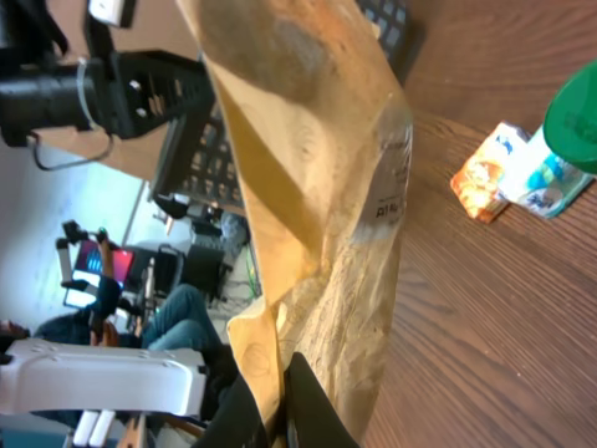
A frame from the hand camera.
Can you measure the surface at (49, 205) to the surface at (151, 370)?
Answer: They're about 121.6 in apart.
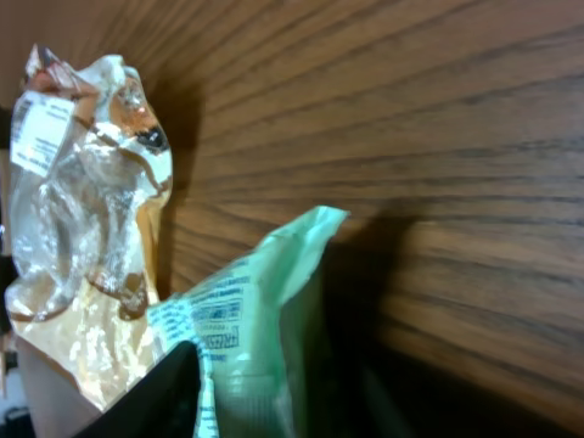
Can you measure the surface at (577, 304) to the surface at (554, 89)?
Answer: They're about 1.4 in apart.
